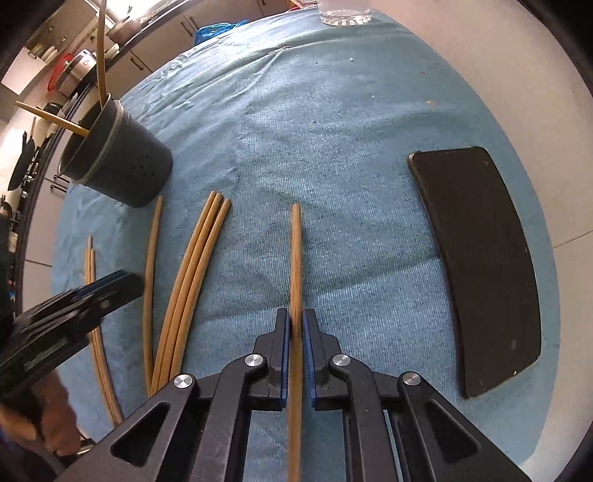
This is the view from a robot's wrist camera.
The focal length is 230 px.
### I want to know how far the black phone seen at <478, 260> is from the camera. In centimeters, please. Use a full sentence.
From the lens, the black phone seen at <478, 260> is about 10.1 cm away.

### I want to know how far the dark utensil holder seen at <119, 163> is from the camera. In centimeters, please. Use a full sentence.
From the lens, the dark utensil holder seen at <119, 163> is about 13.4 cm away.

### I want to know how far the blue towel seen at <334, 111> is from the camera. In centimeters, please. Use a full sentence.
From the lens, the blue towel seen at <334, 111> is about 15.5 cm away.

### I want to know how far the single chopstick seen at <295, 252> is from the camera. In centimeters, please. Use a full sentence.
From the lens, the single chopstick seen at <295, 252> is about 13.4 cm away.

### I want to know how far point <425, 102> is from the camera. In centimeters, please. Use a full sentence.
From the lens, point <425, 102> is about 13.6 cm away.

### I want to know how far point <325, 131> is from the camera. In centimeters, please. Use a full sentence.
From the lens, point <325, 131> is about 15.3 cm away.

